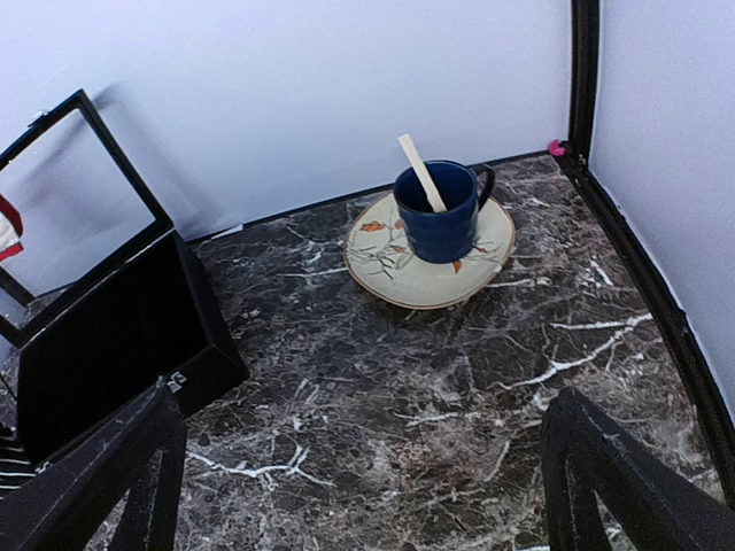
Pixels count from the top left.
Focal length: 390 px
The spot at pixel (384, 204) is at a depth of 51.9 centimeters.
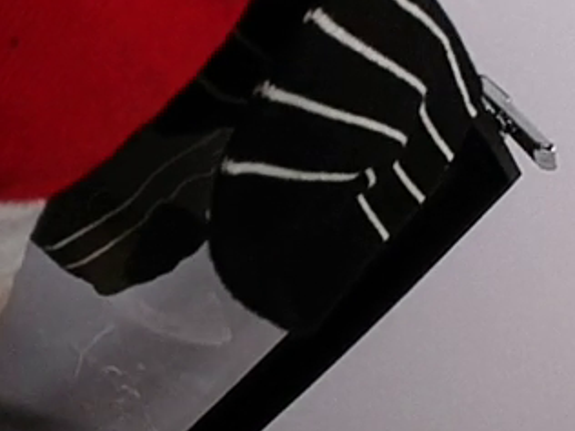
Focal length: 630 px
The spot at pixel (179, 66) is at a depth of 7.1 centimeters.
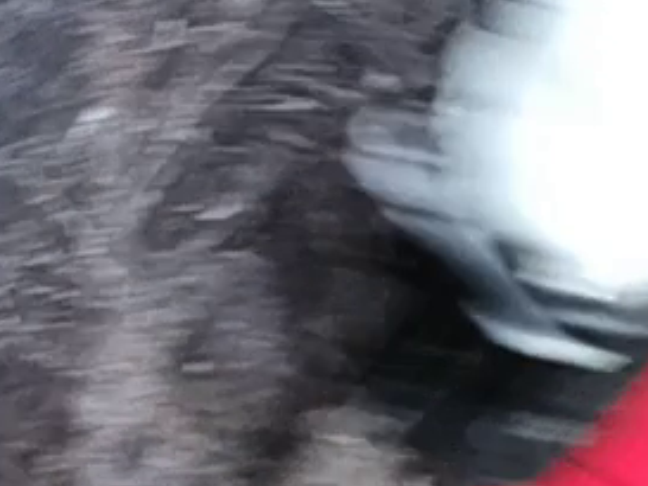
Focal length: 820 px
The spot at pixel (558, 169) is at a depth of 6.7 centimeters.
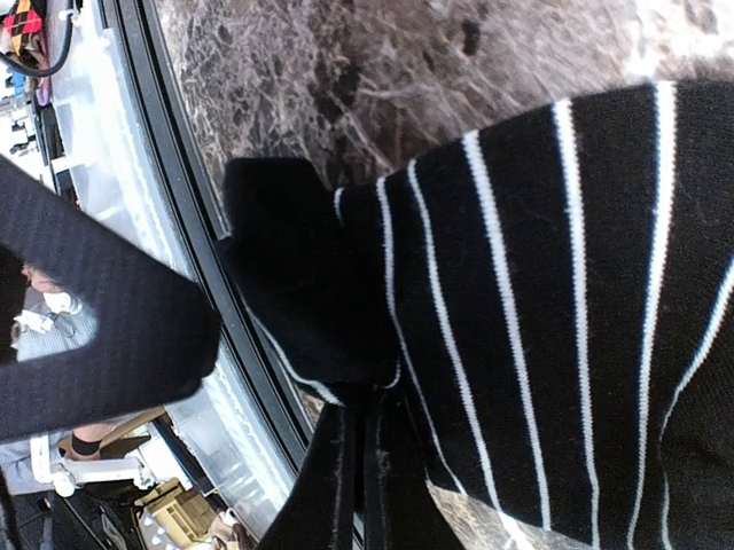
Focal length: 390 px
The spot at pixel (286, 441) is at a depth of 15.9 centimeters.
